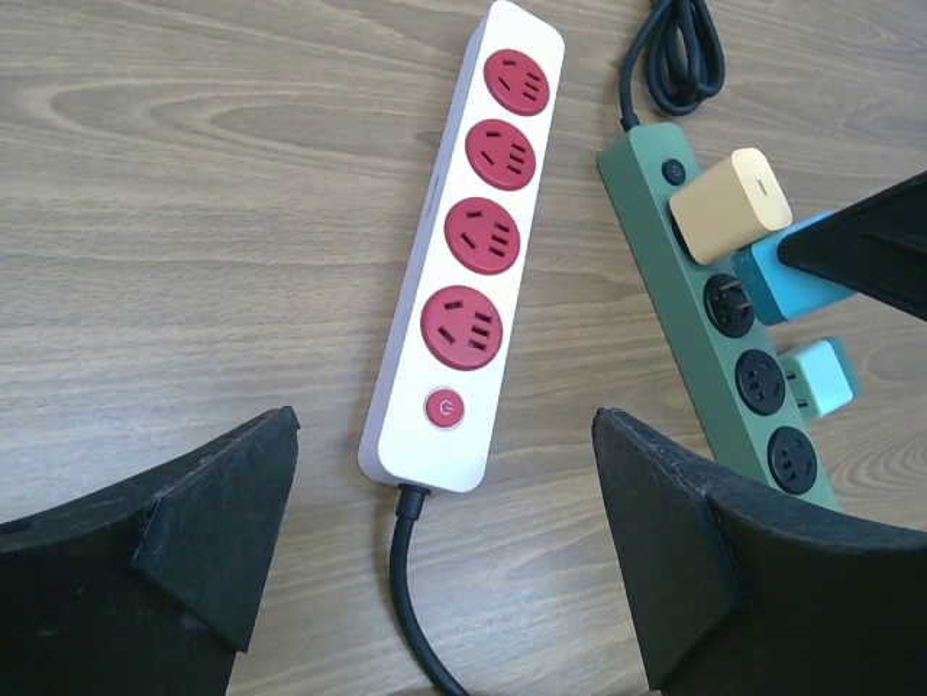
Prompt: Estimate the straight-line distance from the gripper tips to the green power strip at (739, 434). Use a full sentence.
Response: The green power strip at (739, 434) sits 213 mm from the gripper's fingertips.

